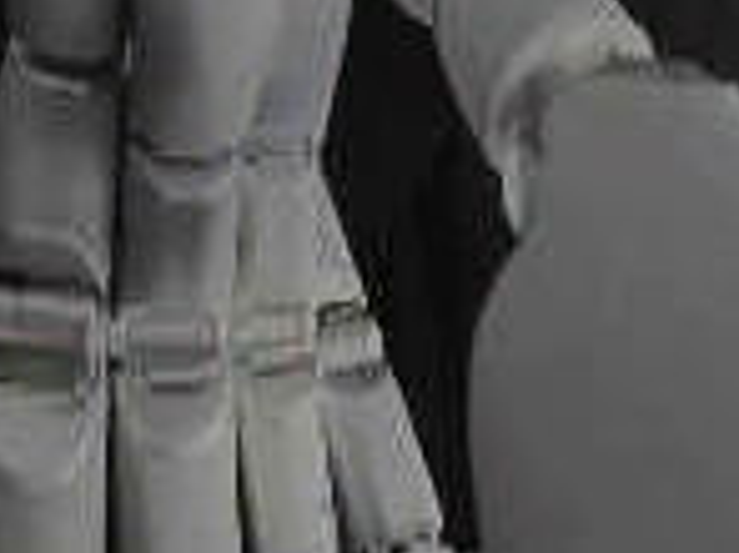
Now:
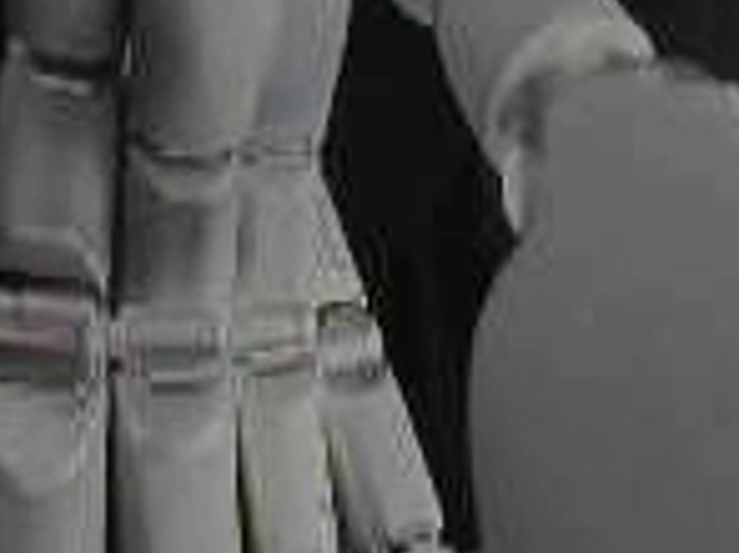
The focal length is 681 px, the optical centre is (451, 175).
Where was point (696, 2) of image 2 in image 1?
out of view
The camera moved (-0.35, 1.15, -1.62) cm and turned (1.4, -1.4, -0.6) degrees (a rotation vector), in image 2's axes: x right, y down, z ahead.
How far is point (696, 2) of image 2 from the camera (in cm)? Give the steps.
Same point in image 1: out of view, so can't triangulate
Depth ≈ 105.8 cm
